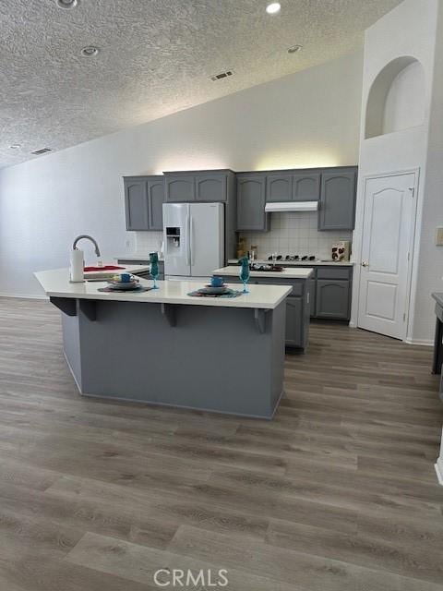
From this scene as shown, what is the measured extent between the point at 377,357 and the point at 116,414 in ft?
9.05

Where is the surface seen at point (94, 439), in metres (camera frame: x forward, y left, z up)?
(2.67, 0.83, -0.93)

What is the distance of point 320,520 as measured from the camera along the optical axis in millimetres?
1911

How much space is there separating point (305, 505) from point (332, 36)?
5.33 metres

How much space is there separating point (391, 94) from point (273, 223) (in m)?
2.31

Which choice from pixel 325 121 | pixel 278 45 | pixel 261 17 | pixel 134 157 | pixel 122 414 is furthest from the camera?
pixel 134 157

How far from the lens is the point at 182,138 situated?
686cm

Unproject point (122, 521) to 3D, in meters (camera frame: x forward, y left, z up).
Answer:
(1.90, 0.46, -1.05)

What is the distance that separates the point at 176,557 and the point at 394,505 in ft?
3.57

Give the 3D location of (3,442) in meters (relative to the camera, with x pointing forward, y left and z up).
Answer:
(2.62, 1.40, -0.94)

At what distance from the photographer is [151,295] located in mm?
2879

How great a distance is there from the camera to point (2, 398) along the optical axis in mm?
3314

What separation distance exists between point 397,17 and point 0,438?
19.0 ft

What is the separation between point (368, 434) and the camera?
8.91 feet

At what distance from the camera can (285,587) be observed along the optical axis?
1550 millimetres

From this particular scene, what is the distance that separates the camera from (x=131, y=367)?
3.22m

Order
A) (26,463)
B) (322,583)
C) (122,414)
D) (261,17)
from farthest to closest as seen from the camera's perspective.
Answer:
(261,17), (122,414), (26,463), (322,583)

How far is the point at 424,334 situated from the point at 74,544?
14.3ft

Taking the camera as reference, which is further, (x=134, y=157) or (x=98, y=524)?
(x=134, y=157)

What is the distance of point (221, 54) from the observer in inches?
187

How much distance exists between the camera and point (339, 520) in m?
1.91

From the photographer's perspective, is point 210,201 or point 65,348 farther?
point 210,201

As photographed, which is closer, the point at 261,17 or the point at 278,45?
the point at 261,17
